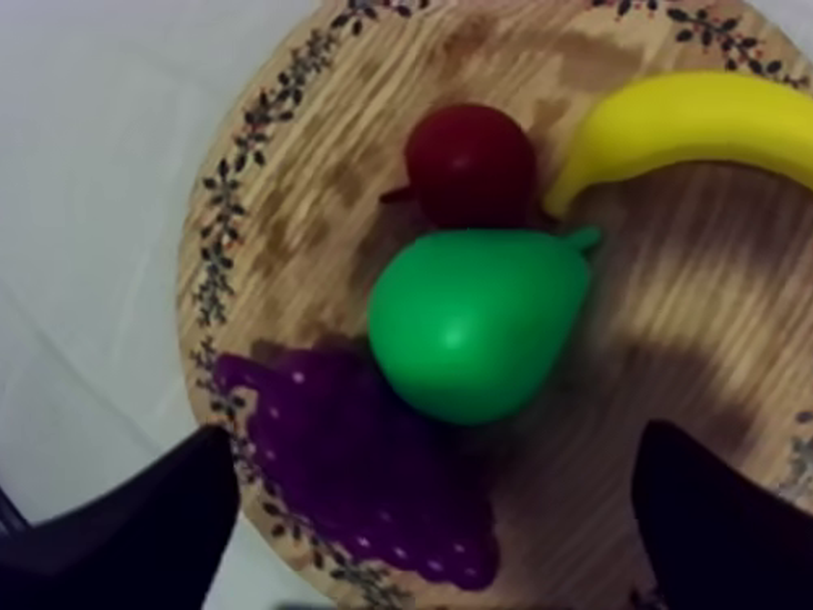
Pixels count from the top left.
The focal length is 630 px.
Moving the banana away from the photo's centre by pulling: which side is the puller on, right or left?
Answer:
right
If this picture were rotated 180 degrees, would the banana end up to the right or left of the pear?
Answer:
left
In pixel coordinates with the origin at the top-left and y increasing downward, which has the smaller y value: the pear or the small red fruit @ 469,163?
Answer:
the small red fruit
